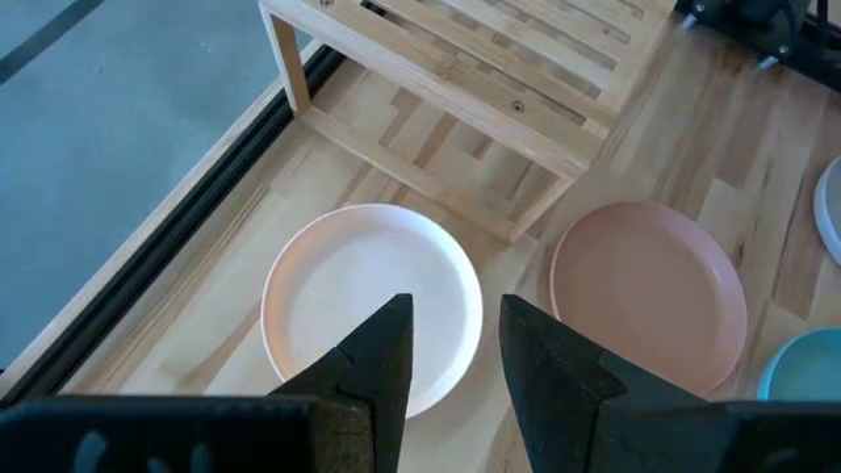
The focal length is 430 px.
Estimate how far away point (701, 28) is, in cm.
53.1
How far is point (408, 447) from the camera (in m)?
0.346
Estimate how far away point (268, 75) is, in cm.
140.7
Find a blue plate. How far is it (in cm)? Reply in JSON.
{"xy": [802, 376], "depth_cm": 39.5}
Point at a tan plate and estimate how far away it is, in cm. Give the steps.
Pixel: (644, 280)
Endpoints: (564, 236), (744, 336)
Apparent size = √((744 − 564)² + (336 − 236)²) = 206 px
Actual size ≈ 18.7 cm
Distance from the camera = focal length × actual size ÷ apparent size = 430 × 18.7 ÷ 206 = 39.0 cm
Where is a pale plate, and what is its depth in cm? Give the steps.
Pixel: (372, 251)
Endpoints: (271, 273), (480, 333)
Apparent size = √((480 − 271)² + (333 − 273)²) = 217 px
Actual size ≈ 18.6 cm
Distance from the camera = focal length × actual size ÷ apparent size = 430 × 18.6 ÷ 217 = 36.9 cm
